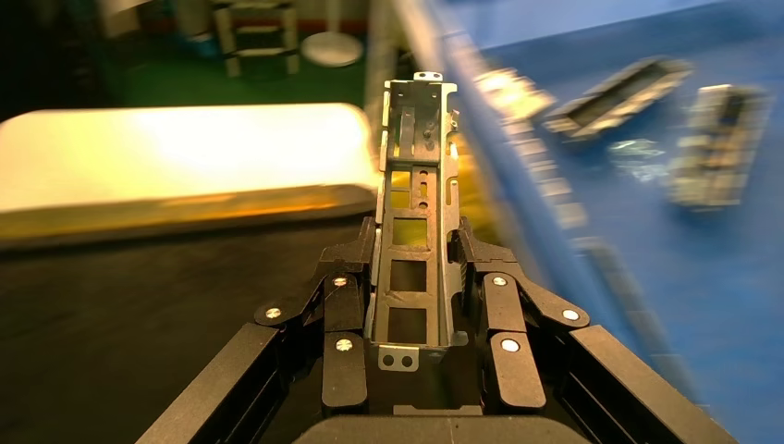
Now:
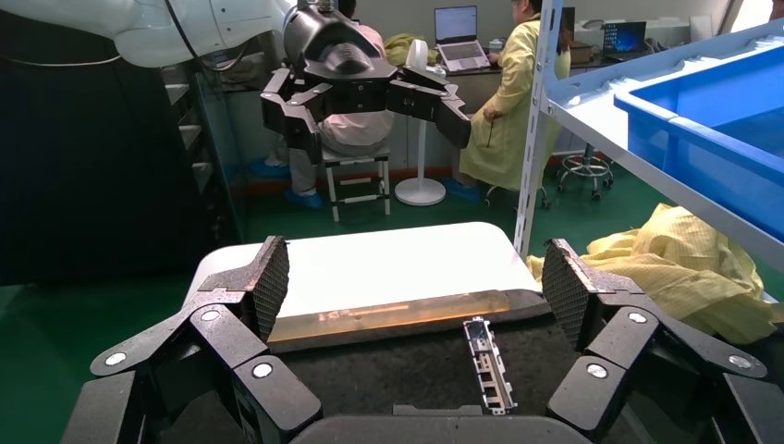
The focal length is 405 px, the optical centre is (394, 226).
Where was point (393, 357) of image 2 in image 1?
[200, 250]
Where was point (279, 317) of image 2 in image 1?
[81, 203]
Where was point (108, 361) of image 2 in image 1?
on the gripper
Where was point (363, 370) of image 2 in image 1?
[165, 263]
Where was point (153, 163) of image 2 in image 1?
out of view
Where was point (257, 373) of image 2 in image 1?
on the gripper
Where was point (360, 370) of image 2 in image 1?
[161, 263]
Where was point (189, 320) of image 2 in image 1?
on the gripper
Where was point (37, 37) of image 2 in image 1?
out of view
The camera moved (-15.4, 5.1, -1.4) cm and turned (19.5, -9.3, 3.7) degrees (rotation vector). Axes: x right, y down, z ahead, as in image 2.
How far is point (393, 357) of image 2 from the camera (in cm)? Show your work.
Same point in image 1: (200, 250)
Lens distortion: small
With the camera's turn undone = (200, 250) rotated by (-19.5, 9.3, -3.7) degrees = (270, 402)
Disparity in x = 270 - 393 = -123 px
Pixels from centre = 270 - 394 = -124 px
Depth = (focal length * move right - pixels from centre * move ahead) / disparity = (405 * (-15.4) - (-124) * (-1.4)) / (-123) = (-6237 - 173.6) / (-123) = -6410.6 / (-123) = 52.1 cm
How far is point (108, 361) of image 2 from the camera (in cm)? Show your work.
Same point in image 1: it moves with the camera, so can't triangulate
Depth ~ 8.6 cm
